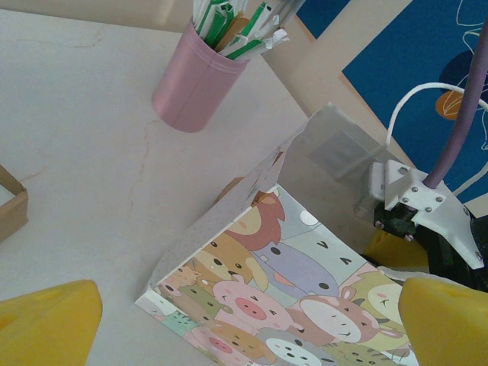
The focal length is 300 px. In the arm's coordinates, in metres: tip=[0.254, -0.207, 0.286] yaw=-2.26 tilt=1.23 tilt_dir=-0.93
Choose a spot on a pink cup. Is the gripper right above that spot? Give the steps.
Pink cup: pixel (199, 78)
Spot straight below the gripper: below the picture
Offset right in the picture ≈ 0.017 m
Offset up in the picture ≈ 0.358 m
Picture right, in the arm's axes = (cos(yaw), sin(yaw)) = (cos(-2.26), sin(-2.26)) = (-0.636, -0.772)
Picture up, in the arm's axes = (-sin(yaw), cos(yaw)) = (0.772, -0.636)
Move = offset right × picture right + offset up × picture up = 0.017 × (-0.636, -0.772) + 0.358 × (0.772, -0.636) = (0.266, -0.241) m
Goal = tip + move = (0.254, -0.207) + (0.266, -0.241) = (0.520, -0.448) m
Distance to move = √(0.266² + (-0.241)²) = 0.359 m
Lined up (within 0.02 m)? 0.359 ≥ 0.02, so no
